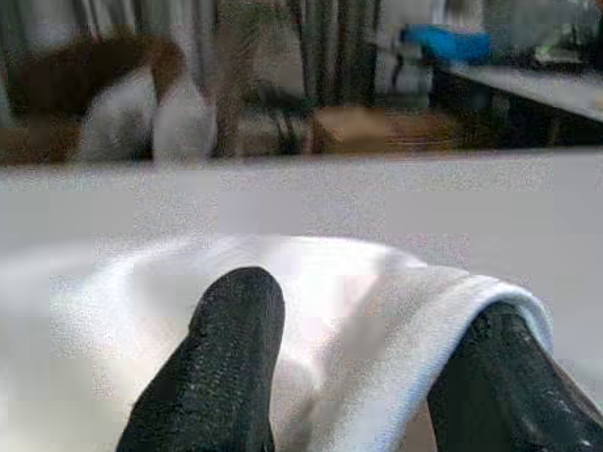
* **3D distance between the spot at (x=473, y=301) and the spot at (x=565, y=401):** 2 cm.
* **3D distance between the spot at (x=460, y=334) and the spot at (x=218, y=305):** 3 cm.
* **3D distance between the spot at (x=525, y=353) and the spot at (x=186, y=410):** 4 cm.
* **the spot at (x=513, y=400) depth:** 6 cm.
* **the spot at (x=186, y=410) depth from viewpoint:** 6 cm.
